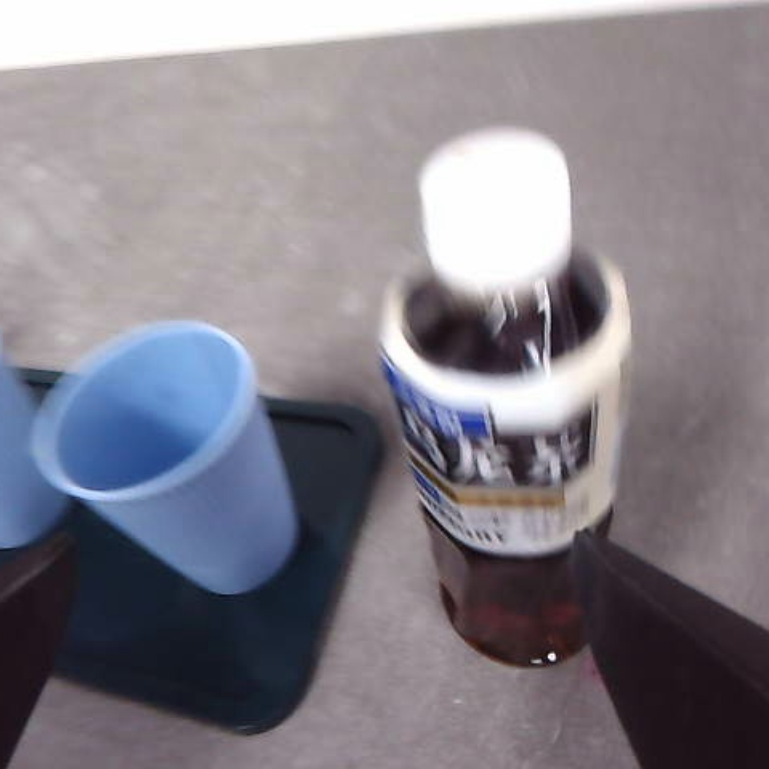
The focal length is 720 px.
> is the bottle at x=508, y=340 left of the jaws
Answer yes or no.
No
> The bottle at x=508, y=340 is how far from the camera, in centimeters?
15.6 cm
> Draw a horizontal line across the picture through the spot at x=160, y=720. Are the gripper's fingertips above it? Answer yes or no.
Yes
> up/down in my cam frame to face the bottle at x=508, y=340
Up
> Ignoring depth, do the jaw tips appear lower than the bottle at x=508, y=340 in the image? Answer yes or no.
Yes
